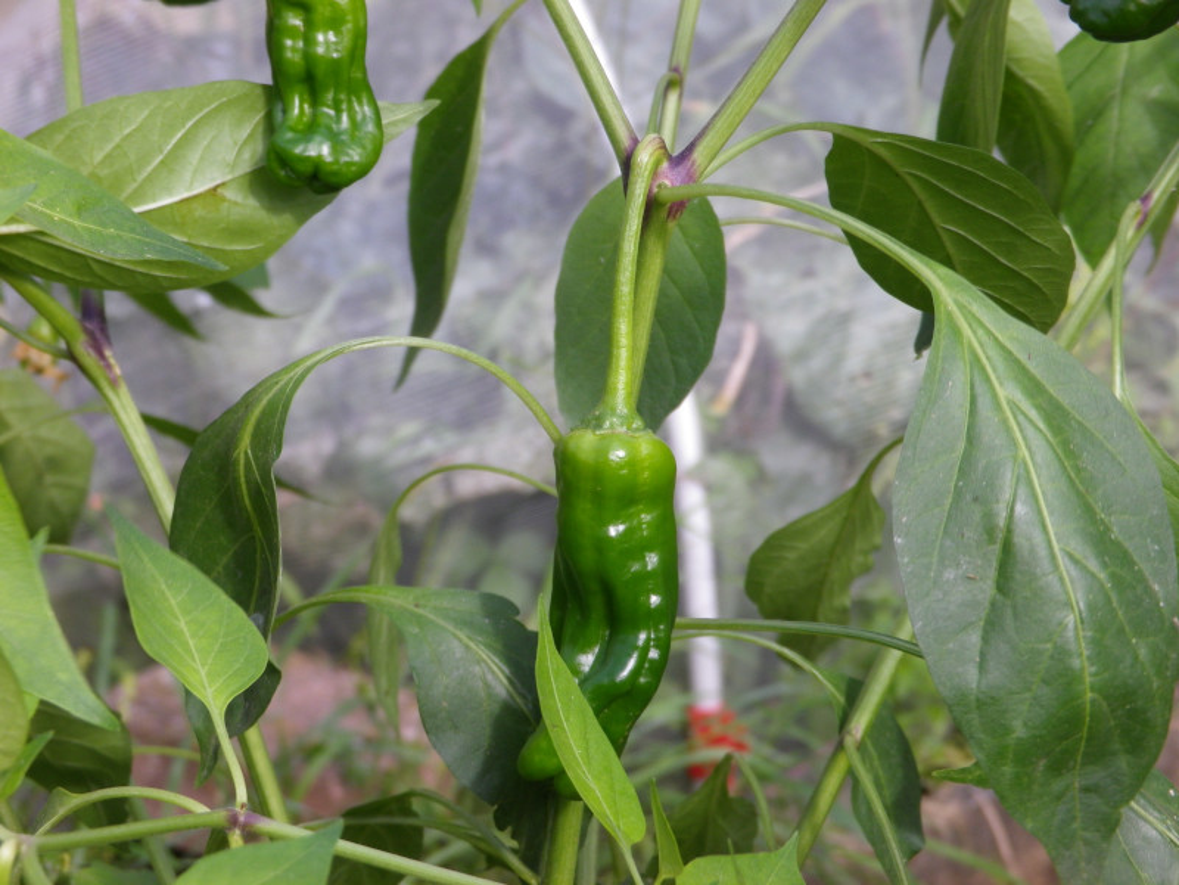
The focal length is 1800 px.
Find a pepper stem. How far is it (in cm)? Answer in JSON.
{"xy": [624, 294], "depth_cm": 32.0}
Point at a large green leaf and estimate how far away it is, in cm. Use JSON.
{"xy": [445, 182], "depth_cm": 43.2}
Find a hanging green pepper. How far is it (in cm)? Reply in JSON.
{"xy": [612, 580], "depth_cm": 33.9}
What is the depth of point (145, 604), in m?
0.292
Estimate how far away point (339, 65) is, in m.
0.358
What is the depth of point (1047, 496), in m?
0.303
